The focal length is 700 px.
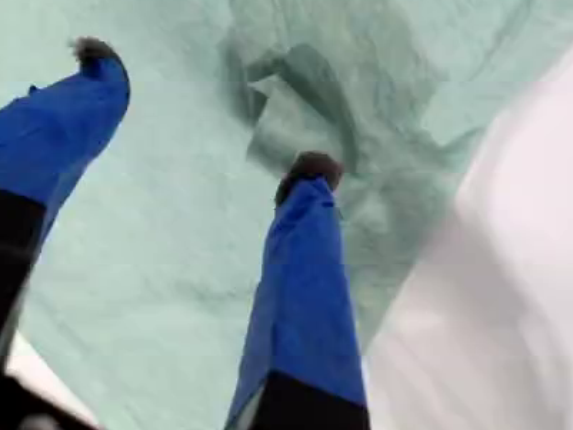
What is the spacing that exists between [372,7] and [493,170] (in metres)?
0.071

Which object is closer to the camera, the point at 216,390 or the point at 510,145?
the point at 510,145

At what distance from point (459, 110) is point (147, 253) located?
0.158 meters

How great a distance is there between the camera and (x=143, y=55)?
288 mm

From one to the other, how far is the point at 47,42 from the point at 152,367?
163mm

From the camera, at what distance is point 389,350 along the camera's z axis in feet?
0.961

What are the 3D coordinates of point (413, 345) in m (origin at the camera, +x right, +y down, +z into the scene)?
(0.052, 0.053, 0.287)

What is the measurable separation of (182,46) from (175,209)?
0.233ft

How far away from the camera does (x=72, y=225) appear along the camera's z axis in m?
0.336

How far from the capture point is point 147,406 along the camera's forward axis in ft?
1.194

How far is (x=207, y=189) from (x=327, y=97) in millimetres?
72

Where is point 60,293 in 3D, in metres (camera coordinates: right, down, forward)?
(-0.115, 0.040, 0.357)

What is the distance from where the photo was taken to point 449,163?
0.820ft

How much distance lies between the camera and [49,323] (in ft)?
1.213

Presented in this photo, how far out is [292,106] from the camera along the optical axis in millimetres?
258

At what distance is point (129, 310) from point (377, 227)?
14.2 centimetres

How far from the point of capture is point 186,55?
281 mm

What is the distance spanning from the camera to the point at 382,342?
0.959ft

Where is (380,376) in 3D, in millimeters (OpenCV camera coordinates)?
(40, 69, 299)

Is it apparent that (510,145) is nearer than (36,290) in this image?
Yes

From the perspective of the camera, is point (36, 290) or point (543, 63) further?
point (36, 290)
